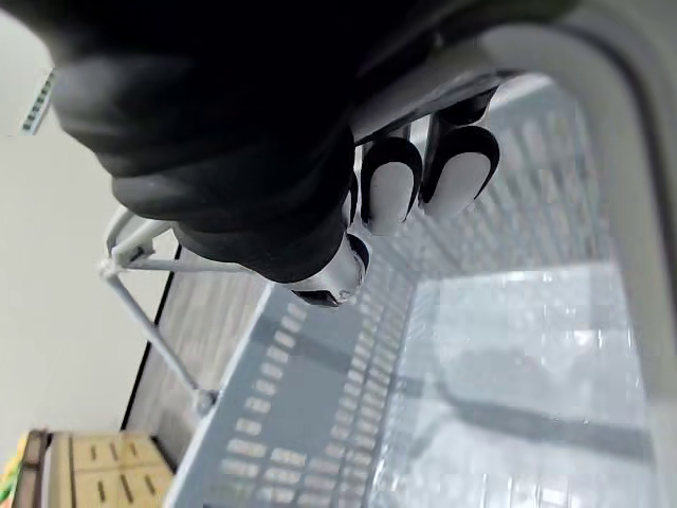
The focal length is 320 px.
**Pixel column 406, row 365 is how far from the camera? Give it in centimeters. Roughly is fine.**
34 centimeters

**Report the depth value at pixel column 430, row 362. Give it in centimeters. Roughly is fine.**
33 centimeters

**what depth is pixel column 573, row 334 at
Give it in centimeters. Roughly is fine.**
26 centimeters

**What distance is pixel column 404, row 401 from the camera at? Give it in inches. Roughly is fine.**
13 inches

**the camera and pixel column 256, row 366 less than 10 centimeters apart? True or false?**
false

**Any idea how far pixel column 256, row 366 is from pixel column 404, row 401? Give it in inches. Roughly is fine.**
7 inches

